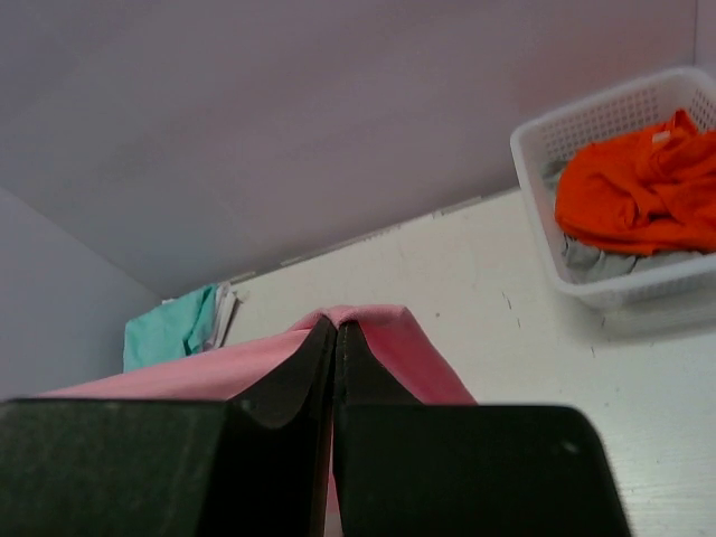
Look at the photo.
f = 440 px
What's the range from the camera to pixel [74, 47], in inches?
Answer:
roughly 25.7 inches
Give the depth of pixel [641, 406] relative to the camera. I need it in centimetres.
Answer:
roughly 48.9 centimetres
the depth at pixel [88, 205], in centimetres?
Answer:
roughly 91.2 centimetres
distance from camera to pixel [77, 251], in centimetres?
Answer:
roughly 99.2 centimetres
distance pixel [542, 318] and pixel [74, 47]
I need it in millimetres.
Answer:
roughly 797 millimetres
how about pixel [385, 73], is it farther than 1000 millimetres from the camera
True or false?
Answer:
false
